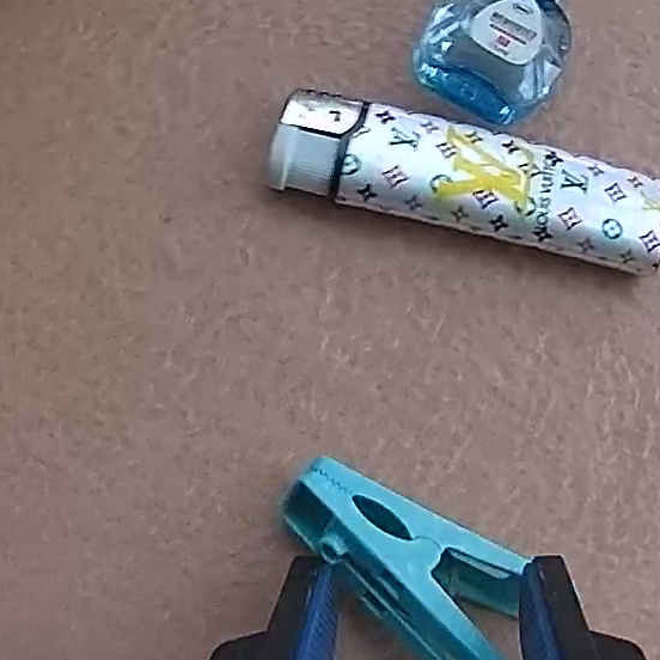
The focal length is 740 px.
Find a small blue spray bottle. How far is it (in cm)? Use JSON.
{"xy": [492, 47], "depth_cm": 13.9}
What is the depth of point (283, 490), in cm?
13.2
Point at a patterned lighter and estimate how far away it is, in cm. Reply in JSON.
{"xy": [392, 160], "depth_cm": 13.8}
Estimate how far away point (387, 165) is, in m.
0.137
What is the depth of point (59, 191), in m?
0.136
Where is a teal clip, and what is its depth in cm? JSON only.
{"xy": [411, 560], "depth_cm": 11.8}
